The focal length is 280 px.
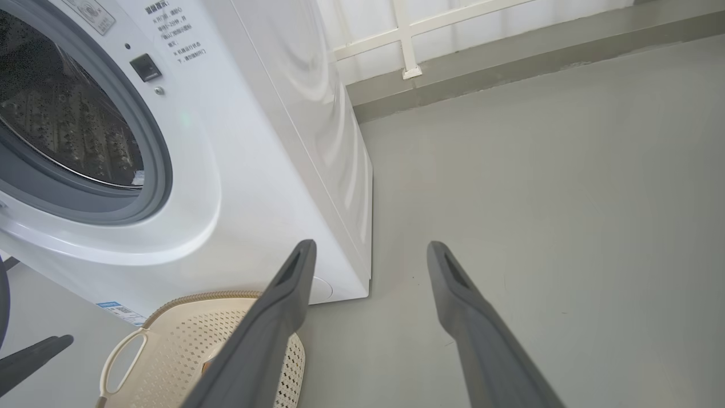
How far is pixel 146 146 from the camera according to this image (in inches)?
12.23

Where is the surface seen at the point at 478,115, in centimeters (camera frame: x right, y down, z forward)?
(34.4, -26.1, 83.4)

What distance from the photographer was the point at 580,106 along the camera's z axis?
70.8 cm

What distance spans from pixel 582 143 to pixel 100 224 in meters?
0.91

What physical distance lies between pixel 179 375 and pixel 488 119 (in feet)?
3.00

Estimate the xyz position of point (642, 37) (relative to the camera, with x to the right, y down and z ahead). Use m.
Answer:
(0.813, -0.484, 0.777)

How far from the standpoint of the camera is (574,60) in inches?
33.39

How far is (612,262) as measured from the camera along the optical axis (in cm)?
41.4

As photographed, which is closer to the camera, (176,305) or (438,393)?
(438,393)

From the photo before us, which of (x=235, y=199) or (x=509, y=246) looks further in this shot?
(x=509, y=246)

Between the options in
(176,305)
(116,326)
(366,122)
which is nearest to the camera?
(176,305)

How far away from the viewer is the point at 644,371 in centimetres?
31.2

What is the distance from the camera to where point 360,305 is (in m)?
0.50

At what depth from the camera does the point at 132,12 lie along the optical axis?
0.21 m

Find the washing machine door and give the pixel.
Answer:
(2, 301)

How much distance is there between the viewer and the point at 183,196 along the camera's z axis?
0.36 m

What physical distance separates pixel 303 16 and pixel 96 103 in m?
0.38

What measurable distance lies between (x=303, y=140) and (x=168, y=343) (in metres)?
0.43

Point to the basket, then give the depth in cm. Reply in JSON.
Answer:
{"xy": [185, 335], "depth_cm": 49.8}
